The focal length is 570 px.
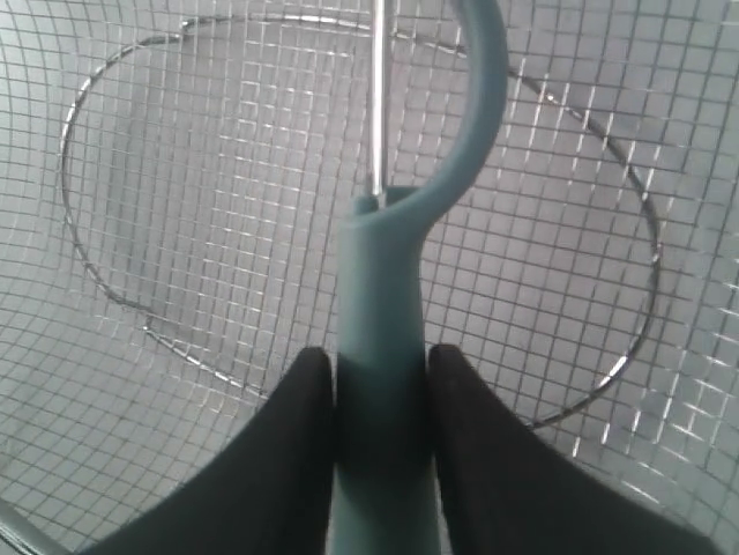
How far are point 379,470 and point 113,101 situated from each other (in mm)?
176

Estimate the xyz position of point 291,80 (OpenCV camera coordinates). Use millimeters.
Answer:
(-25, -57, 188)

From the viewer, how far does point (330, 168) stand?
0.186 metres

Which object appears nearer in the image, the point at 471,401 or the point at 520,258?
the point at 471,401

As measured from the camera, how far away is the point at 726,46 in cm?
14.8

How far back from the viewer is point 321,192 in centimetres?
18.8

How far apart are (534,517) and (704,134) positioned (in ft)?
0.423

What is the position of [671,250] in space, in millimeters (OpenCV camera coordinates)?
(82, 0, 156)

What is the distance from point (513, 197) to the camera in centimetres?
16.8

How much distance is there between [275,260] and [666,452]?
132 millimetres

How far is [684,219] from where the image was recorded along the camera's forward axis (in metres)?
0.154

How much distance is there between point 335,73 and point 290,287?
72 millimetres

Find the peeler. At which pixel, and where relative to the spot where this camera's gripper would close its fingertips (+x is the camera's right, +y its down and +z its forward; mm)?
[381,346], offset (1, -17, -19)

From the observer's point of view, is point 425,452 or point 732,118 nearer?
point 425,452

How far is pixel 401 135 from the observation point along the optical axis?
0.580ft

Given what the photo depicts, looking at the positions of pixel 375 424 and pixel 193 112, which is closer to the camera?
pixel 375 424

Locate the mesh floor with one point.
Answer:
(208, 207)

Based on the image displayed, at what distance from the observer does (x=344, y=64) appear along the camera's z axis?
18.2 cm

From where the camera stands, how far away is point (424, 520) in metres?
0.098
